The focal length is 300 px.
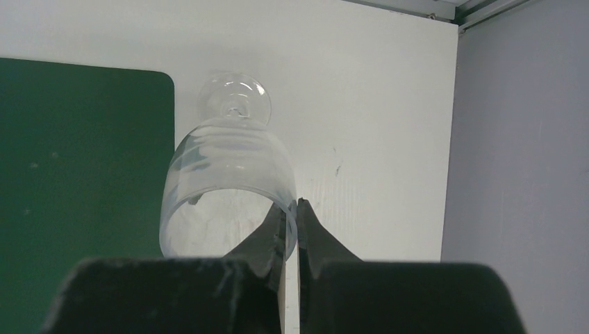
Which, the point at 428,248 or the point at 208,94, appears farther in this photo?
the point at 428,248

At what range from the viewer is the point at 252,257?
0.251 feet

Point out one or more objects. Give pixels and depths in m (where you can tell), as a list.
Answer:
- placemat (76, 153): 0.291 m
- glass (221, 181)
- worktop (375, 104): 0.373 m

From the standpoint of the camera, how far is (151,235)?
0.313 m

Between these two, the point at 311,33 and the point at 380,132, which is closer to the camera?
the point at 311,33

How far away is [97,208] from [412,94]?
1.275 feet

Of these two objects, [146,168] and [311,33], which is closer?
[146,168]

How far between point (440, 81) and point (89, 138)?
0.421 meters

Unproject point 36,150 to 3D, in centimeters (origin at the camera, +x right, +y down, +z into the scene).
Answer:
(-24.1, -1.4, 28.2)

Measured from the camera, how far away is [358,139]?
36.9 cm

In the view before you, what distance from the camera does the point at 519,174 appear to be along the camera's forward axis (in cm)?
35.4

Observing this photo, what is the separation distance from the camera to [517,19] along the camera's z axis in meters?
0.359

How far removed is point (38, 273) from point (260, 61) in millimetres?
309

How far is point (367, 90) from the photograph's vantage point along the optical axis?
0.369 metres

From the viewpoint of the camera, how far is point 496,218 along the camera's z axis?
38.1cm

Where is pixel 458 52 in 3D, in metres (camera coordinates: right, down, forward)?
(0.248, -0.167, 0.436)

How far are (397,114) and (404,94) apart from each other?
0.092ft

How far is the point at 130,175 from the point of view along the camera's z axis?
304 mm
